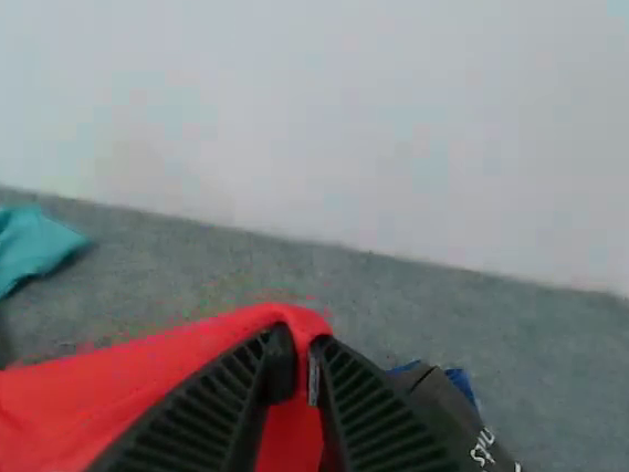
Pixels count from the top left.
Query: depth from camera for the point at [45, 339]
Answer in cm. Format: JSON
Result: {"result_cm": 43.6}
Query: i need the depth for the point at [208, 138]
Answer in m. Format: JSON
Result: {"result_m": 0.496}
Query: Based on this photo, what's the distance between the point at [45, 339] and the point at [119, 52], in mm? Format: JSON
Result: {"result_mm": 254}
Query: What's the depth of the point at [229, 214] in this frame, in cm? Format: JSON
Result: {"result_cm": 56.6}
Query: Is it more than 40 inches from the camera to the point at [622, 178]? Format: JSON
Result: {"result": false}
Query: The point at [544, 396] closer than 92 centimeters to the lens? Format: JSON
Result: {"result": true}
